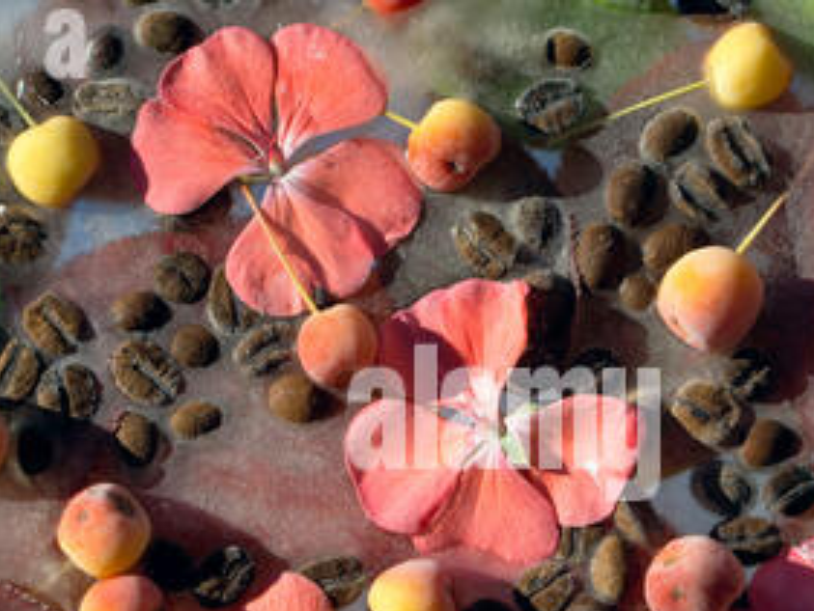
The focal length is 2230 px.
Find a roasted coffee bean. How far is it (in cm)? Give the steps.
Location: (711, 415)
Opposite edges: (676, 395), (745, 432)
Span in the image = sqrt((745 - 676)**2 + (432 - 395)**2) = 78 px
Actual span ~ 1.1 cm
Depth = focal length * actual span / span in the image = 2230 * 1.1 / 78 = 31.4 cm
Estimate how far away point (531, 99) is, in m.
0.313
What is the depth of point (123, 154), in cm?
31.4
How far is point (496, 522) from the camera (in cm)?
30.4
